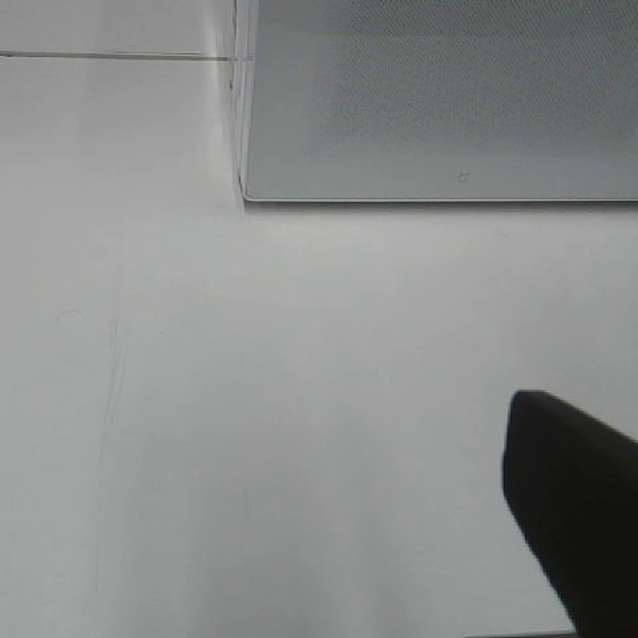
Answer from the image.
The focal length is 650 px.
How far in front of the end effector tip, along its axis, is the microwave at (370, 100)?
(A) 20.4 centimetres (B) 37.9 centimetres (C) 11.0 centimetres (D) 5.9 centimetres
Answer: (B)
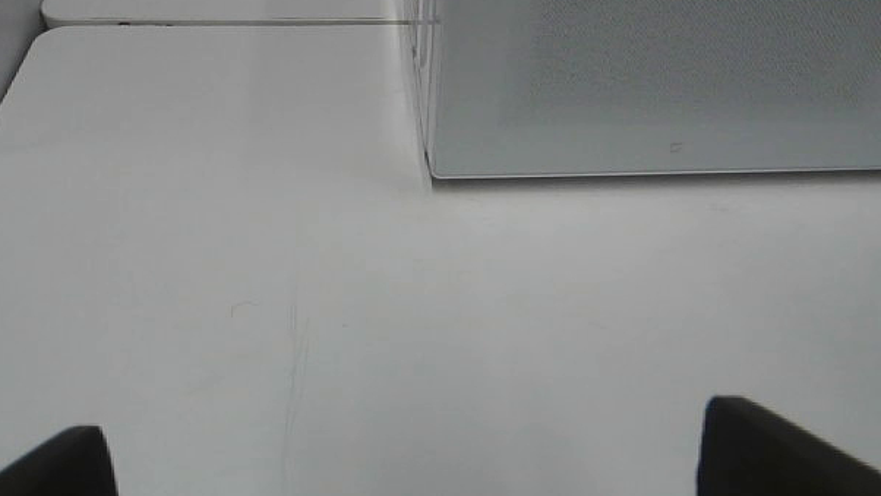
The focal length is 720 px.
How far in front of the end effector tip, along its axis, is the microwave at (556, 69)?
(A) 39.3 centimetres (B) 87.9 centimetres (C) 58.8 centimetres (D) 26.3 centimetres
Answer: (A)
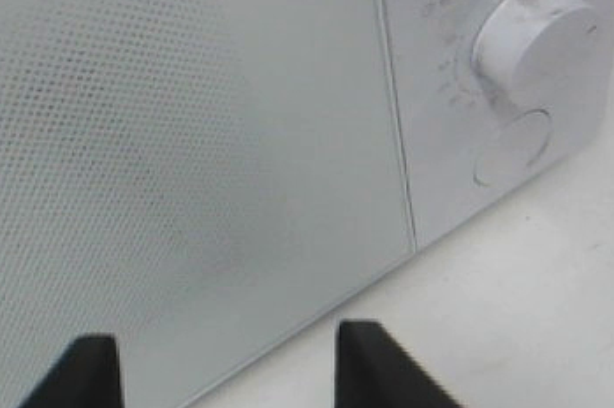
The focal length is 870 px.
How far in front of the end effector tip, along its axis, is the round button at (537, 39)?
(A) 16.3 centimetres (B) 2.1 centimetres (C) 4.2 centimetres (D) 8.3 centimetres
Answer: (A)
